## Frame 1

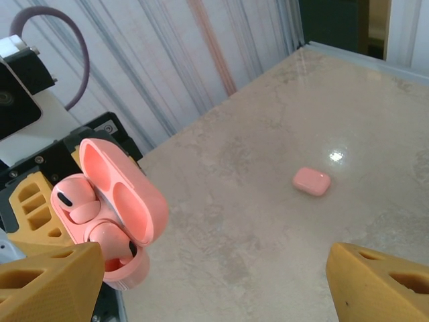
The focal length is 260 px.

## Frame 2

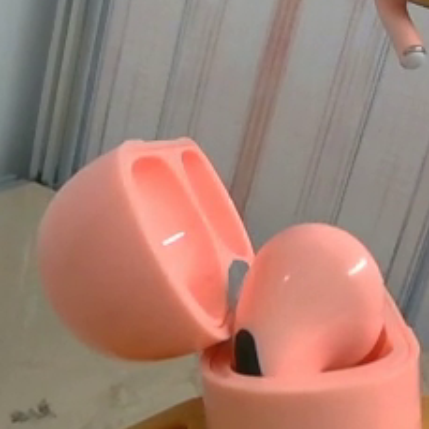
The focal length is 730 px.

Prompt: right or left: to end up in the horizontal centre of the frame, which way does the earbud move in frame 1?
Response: Right

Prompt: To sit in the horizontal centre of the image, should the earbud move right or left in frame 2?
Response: Left

